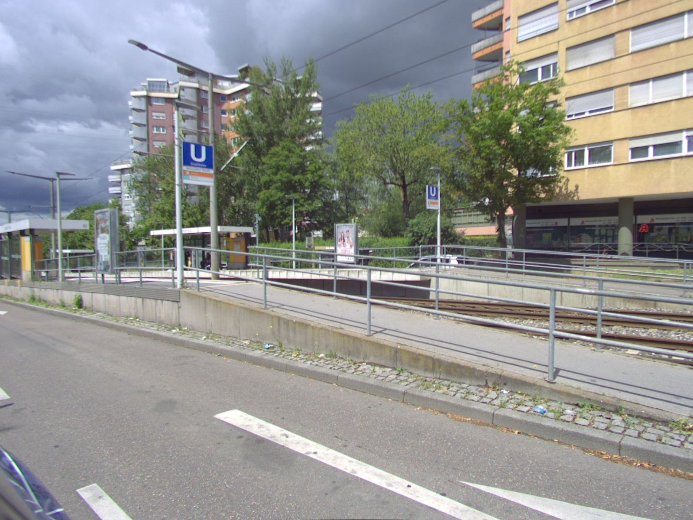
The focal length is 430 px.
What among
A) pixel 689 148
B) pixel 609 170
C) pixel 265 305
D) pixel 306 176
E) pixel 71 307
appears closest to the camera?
pixel 265 305

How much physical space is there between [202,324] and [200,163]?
3.60 metres

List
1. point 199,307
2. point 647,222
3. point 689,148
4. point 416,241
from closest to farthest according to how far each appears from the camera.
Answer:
point 199,307 < point 689,148 < point 647,222 < point 416,241

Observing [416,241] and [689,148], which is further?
[416,241]

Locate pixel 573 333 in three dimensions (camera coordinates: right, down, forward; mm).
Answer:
(4308, 1344, 8053)

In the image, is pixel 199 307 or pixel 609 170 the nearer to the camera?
pixel 199 307

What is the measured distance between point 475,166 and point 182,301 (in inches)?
714

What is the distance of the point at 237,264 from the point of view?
1116 inches

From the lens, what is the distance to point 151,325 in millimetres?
9921

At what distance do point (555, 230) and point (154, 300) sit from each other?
2611 centimetres

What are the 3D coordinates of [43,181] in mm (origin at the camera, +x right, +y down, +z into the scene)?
(-27313, -6890, 39964)

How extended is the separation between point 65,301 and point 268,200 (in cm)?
3429

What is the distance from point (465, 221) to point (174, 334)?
60.6 m

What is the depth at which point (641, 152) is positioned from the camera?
22077 millimetres

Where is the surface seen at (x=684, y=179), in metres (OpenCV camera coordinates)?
(16.44, -3.80, 20.41)

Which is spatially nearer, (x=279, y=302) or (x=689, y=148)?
(x=279, y=302)

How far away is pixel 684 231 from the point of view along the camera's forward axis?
2386 cm

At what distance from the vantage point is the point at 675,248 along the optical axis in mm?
23881

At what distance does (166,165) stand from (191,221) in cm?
1500

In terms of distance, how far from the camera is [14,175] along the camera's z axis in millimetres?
38506

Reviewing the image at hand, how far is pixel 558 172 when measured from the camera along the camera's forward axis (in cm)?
2477

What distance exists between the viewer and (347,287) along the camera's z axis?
19.3 meters

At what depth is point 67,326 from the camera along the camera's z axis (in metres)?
11.7
